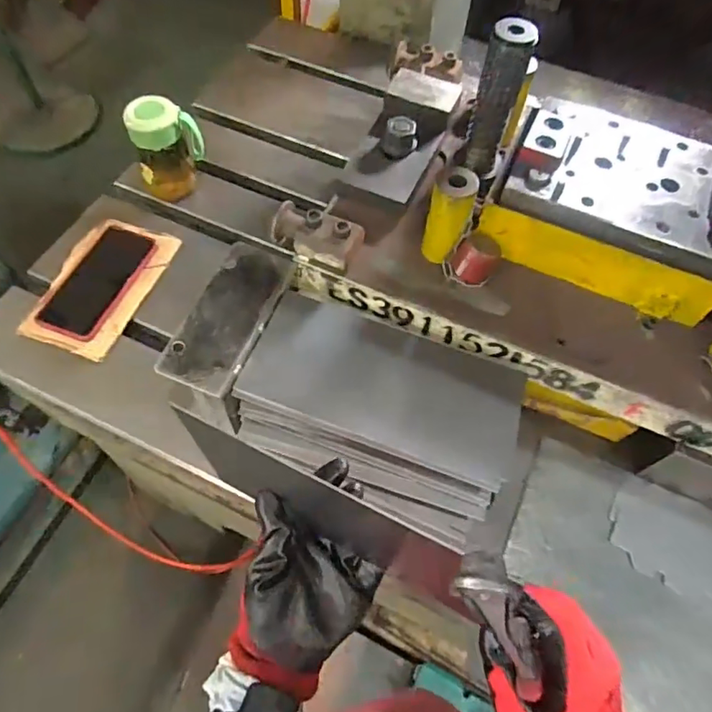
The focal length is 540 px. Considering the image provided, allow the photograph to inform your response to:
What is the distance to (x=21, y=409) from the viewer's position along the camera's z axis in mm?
706

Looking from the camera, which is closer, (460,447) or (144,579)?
(460,447)

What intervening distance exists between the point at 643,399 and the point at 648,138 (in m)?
0.266

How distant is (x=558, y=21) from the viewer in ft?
6.630

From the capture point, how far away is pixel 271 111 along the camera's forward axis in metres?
0.903

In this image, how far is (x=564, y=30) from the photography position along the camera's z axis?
2.021 m

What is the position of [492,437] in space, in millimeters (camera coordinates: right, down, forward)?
(127, 76, 501)

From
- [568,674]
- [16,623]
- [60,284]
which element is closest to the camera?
[568,674]

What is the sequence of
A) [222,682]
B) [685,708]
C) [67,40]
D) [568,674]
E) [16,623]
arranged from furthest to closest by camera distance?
[67,40]
[16,623]
[685,708]
[222,682]
[568,674]

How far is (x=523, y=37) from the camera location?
1.504 feet

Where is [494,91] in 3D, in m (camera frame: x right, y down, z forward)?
(0.129, -0.247, 0.502)

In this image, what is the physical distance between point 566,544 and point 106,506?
1.382m

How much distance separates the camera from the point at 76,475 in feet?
4.804

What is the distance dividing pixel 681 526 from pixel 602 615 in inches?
4.93

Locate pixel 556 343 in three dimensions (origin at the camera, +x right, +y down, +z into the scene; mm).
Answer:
(201, -13, 537)

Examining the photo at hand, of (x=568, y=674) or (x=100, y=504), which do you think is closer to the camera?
(x=568, y=674)

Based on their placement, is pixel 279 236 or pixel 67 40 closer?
pixel 279 236

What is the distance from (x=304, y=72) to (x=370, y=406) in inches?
27.91

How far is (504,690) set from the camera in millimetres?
323

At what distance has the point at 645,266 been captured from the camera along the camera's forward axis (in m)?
0.515

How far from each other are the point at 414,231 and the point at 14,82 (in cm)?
239.1

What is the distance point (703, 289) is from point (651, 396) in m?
0.110

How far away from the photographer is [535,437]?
60.8 centimetres
